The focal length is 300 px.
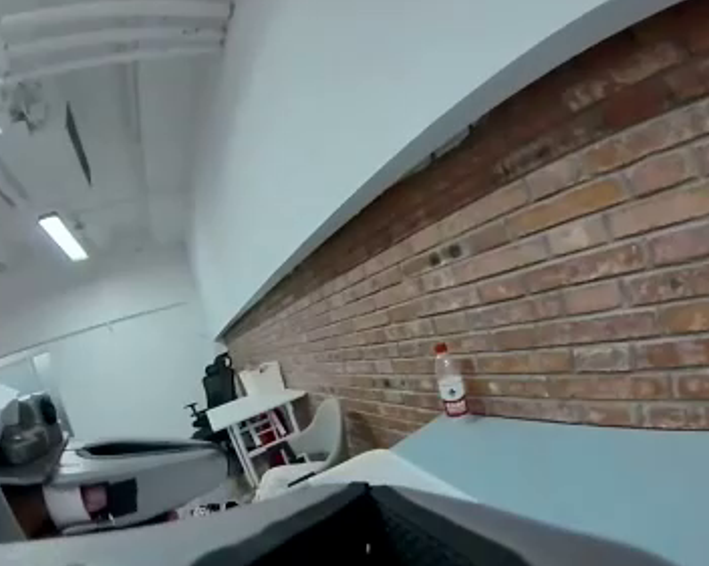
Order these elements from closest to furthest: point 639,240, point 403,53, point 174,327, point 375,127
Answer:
point 639,240 → point 403,53 → point 375,127 → point 174,327

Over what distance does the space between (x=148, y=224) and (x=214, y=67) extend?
275.8cm

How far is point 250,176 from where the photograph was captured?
1414mm

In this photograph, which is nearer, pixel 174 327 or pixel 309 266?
pixel 309 266

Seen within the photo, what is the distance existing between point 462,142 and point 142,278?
4593 millimetres

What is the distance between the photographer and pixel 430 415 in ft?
2.982

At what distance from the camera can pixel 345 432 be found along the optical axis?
1.116 meters

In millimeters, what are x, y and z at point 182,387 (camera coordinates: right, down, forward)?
(-2384, 1369, 3702)

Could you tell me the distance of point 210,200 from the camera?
7.375 ft

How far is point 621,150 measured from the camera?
0.402 m

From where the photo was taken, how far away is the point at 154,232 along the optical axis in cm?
384.1

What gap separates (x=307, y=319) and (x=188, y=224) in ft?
9.361

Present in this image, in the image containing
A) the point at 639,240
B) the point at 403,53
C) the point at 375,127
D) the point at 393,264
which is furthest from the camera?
the point at 393,264

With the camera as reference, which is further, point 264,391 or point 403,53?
point 264,391

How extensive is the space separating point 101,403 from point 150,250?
2237 millimetres

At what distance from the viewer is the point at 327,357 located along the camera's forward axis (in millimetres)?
1449

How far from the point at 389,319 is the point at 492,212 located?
492 millimetres

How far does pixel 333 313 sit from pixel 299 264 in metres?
0.337

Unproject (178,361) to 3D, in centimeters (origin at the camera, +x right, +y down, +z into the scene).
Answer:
(-244.7, 101.8, 378.5)

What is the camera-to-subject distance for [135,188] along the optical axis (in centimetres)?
287.7

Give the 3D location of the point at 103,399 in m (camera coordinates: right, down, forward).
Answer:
(-3.370, 1.424, 3.212)

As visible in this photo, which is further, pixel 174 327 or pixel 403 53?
pixel 174 327

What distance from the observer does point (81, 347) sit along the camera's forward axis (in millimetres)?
3272
